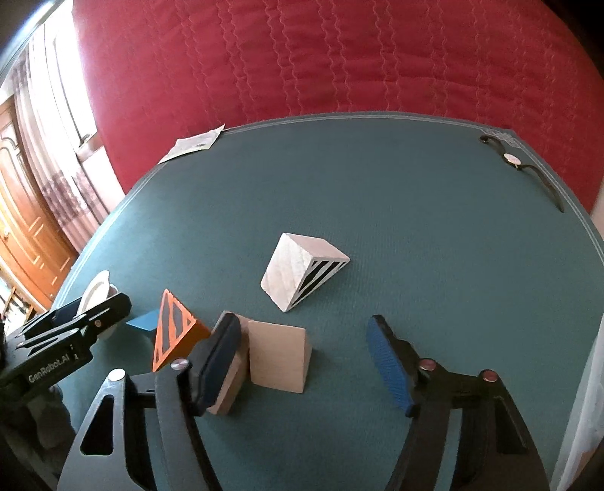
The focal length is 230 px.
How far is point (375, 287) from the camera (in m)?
0.139
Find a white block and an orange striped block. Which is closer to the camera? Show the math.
White block: at (302, 261), depth ≈ 12.9 cm
Orange striped block: at (181, 331), depth ≈ 10.7 cm
Compare the depths: 10.7 < 12.9
Closer to the camera: orange striped block
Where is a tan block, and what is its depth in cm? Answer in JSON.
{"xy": [279, 350], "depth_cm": 10.5}
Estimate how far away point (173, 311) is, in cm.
11.6
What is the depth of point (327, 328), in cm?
12.8
